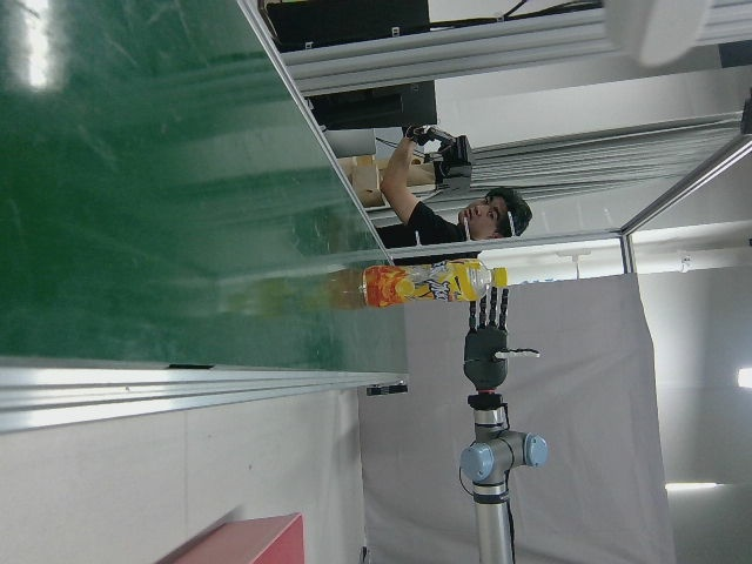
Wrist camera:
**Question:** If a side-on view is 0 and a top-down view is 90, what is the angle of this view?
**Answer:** Around 7 deg

